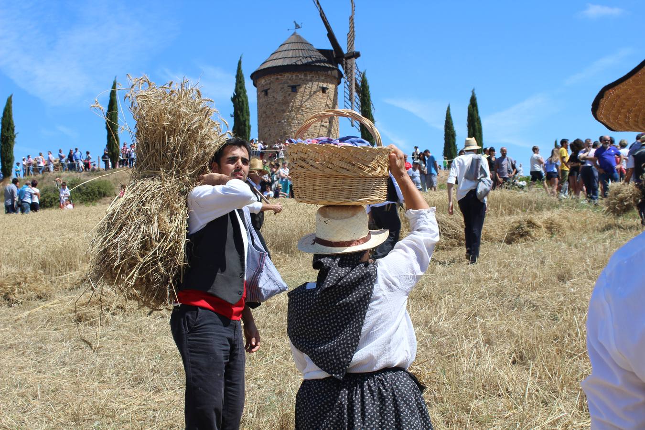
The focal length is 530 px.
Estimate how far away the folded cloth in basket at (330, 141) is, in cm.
239.1
